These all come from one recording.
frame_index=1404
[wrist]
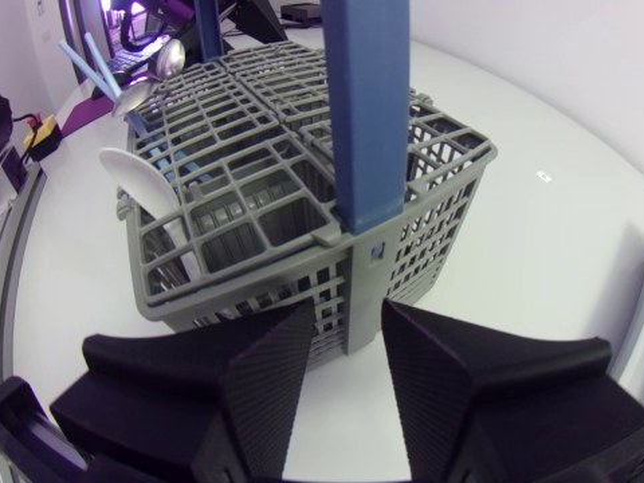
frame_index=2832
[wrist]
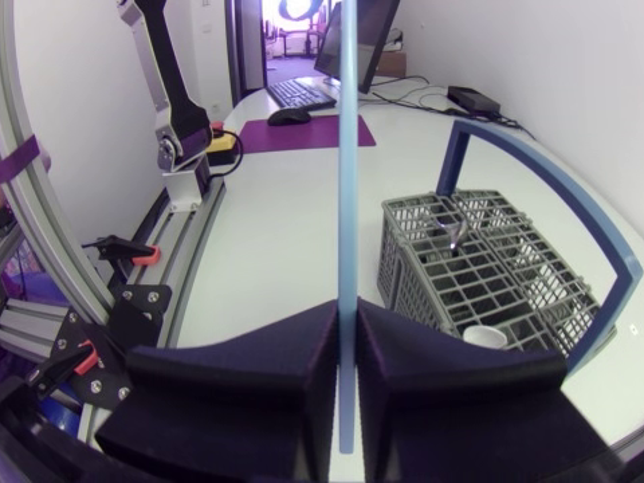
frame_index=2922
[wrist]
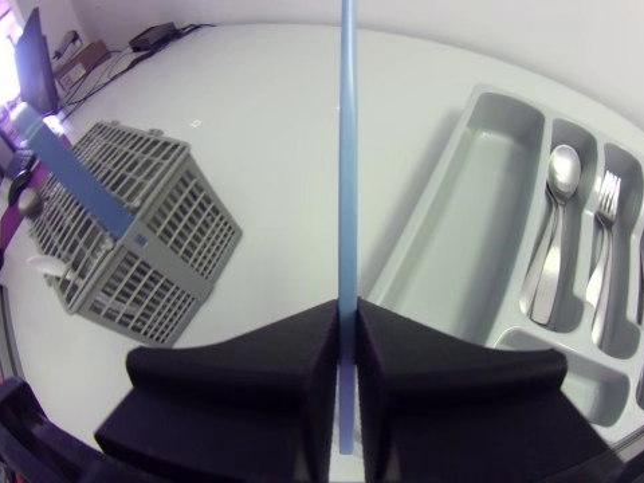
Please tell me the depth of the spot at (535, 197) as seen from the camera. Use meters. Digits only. 0.193
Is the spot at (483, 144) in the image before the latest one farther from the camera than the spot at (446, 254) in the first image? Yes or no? yes
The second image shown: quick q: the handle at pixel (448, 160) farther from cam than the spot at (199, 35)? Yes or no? no
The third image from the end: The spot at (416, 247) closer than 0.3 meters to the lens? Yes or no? yes
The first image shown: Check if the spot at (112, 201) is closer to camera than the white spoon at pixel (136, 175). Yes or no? no
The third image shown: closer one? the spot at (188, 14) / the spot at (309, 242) spot at (309, 242)
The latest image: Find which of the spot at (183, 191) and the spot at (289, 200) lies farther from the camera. spot at (289, 200)
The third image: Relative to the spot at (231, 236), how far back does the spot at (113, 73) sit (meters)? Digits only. 0.515
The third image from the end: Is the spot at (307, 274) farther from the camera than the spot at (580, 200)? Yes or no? no
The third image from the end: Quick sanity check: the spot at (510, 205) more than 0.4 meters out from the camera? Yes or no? no
